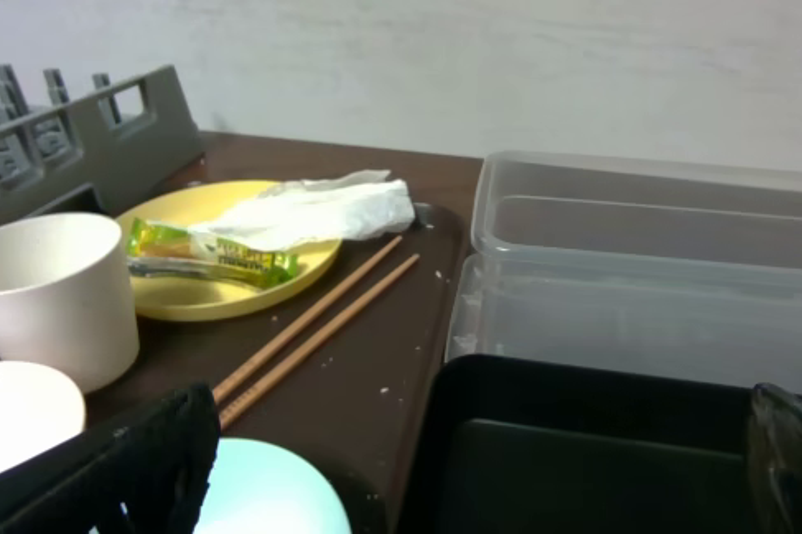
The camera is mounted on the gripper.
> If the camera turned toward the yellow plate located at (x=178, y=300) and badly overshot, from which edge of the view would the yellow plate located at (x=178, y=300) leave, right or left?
right
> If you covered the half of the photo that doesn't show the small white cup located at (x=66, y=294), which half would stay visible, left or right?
left
